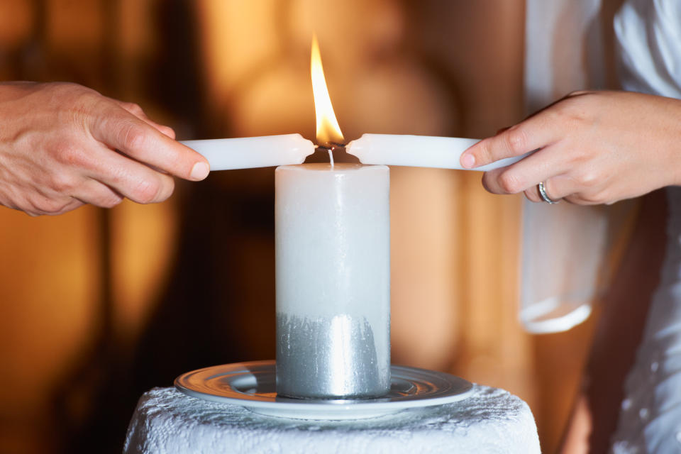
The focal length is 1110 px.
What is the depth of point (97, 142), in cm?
73.7
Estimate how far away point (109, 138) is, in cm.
73.0
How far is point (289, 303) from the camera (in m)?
0.70
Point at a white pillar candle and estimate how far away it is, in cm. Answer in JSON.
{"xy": [333, 281], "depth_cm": 68.6}
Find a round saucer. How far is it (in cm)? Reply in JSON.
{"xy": [267, 401], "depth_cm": 64.4}
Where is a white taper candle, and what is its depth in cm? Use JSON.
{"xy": [418, 151], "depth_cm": 69.1}
